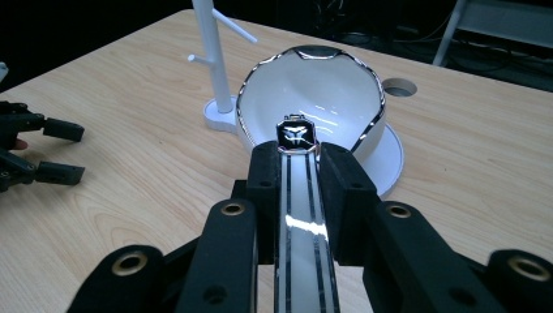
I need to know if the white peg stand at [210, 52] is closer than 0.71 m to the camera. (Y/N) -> Y
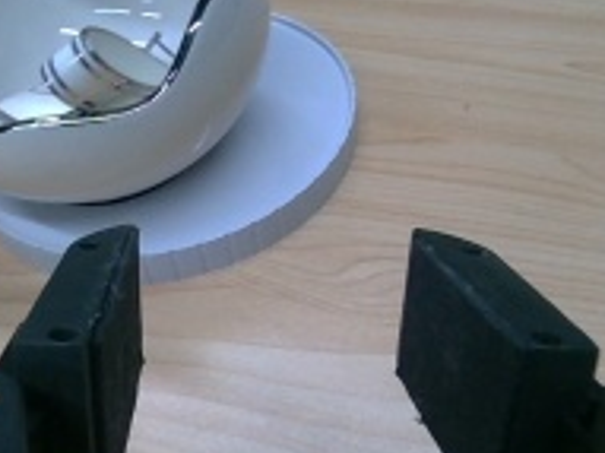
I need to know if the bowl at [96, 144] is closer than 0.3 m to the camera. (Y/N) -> Y
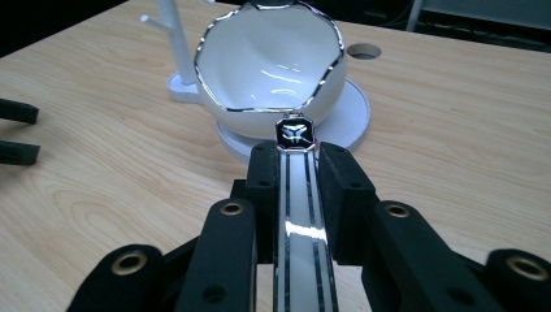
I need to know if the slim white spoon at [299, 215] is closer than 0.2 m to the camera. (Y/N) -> Y
